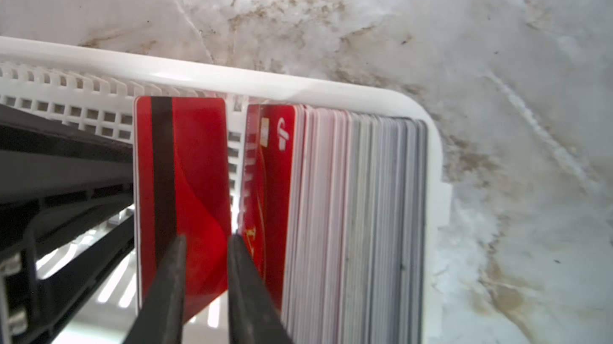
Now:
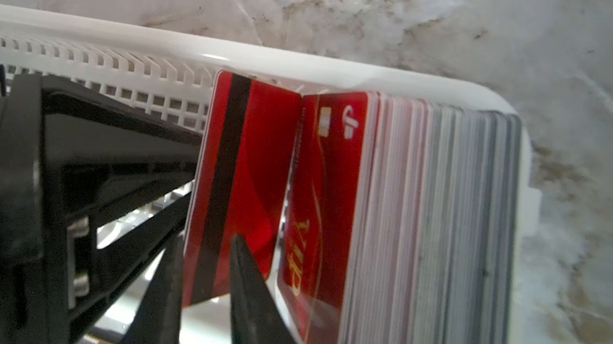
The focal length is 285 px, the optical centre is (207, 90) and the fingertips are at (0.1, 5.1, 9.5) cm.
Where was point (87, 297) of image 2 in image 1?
[26, 333]
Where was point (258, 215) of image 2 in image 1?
[208, 227]
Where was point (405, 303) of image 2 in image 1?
[336, 301]
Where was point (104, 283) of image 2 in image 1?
[45, 315]
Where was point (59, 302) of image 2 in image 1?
out of view
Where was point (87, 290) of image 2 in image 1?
[25, 327]
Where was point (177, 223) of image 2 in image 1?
[126, 244]
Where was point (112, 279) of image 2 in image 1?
[55, 309]
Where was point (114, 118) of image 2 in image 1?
[52, 144]
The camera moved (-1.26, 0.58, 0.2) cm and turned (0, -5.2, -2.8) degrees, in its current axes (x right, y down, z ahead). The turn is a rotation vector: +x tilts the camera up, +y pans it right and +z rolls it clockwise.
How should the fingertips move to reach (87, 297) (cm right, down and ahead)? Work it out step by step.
Same point in image 1: (26, 333)
Lens distortion: small
With the camera's turn undone = (26, 333) rotated by (0, 5.2, 2.8) degrees = (50, 312)
Parallax in x = 50 - 87 = -37 px
Pixels from centre = 50 - 207 = -157 px
Depth = (focal length * move right - pixels from centre * move ahead) / parallax = (285 * (-1.26) - (-157) * 0.2) / (-37) = (-359.1 - (-31.4)) / (-37) = -327.7 / (-37) = 8.9 cm
Right of the camera ≈ -3.7 cm
Down from the camera ≈ 6.0 cm
Offset = (right, down, depth) - fingertips = (-3.7, 6.0, 8.9) - (0.1, 5.1, 9.5) = (-3.8, 0.9, -0.6) cm
Is that point where the fingertips would close? maybe
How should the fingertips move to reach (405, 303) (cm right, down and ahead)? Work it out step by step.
Same point in image 1: (336, 301)
Lens distortion: small
With the camera's turn undone = (336, 301) rotated by (0, 5.2, 2.8) degrees = (357, 318)
Parallax in x = 357 - 405 = -48 px
Pixels from centre = 357 - 207 = 150 px
Depth = (focal length * move right - pixels from centre * move ahead) / parallax = (285 * (-1.26) - 150 * 0.2) / (-48) = (-359.1 - 30) / (-48) = -389.1 / (-48) = 8.1 cm
Right of the camera ≈ 5.7 cm
Down from the camera ≈ 5.7 cm
Offset = (right, down, depth) - fingertips = (5.7, 5.7, 8.1) - (0.1, 5.1, 9.5) = (5.6, 0.6, -1.4) cm
Is that point where the fingertips would close? no
